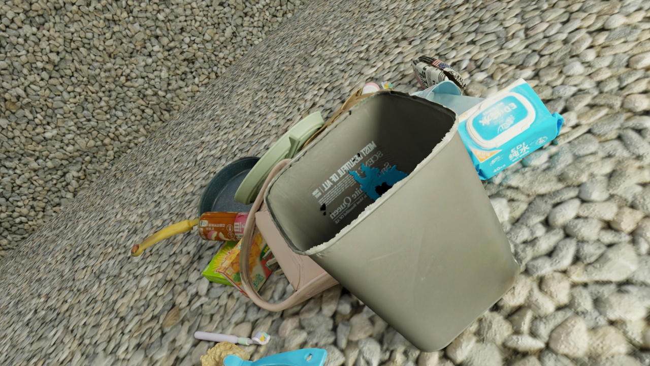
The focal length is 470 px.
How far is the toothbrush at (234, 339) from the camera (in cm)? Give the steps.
Opposite edges: (195, 338), (270, 338)
Real size across the line of sight ≈ 12.0 cm
Size in the image = 270 − 195 = 75 px
Distance = focal length × real size ÷ size in the image = 470 × 12.0 ÷ 75 = 75.2 cm
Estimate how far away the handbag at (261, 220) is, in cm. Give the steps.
Opposite edges: (273, 166), (321, 292)
Real size across the line of sight ≈ 20.6 cm
Size in the image = √((321 − 273)² + (292 − 166)²) = 135 px
Distance = focal length × real size ÷ size in the image = 470 × 20.6 ÷ 135 = 71.7 cm
